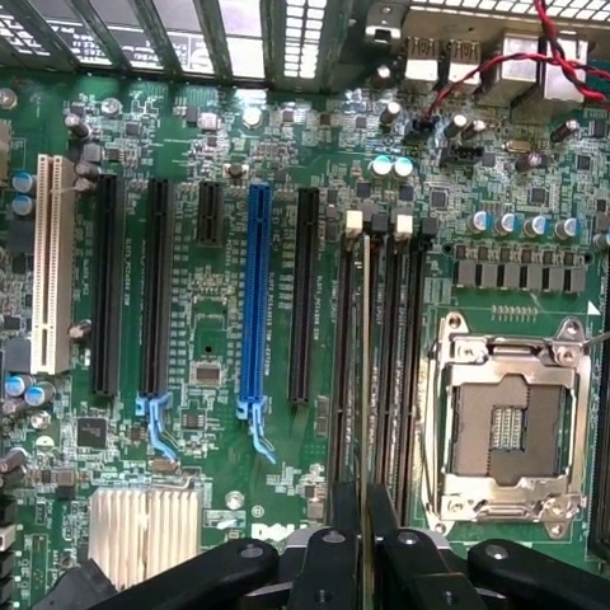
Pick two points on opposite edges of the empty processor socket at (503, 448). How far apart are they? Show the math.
Real size ≈ 8.3 cm
Edge pixels: (499, 519), (510, 338)
Apparent size = √((510 - 499)² + (519 - 338)²) = 181 px
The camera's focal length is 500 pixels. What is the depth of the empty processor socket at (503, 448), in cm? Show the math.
Distance = focal length × real size / apparent size = 500 × 8.3 / 181 = 22.9 cm
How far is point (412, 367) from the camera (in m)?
0.22
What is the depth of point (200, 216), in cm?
20.5
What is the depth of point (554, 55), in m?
0.19
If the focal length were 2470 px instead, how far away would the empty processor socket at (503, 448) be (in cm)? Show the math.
Distance = focal length × real size / apparent size = 2470 × 8.3 / 181 = 113.3 cm
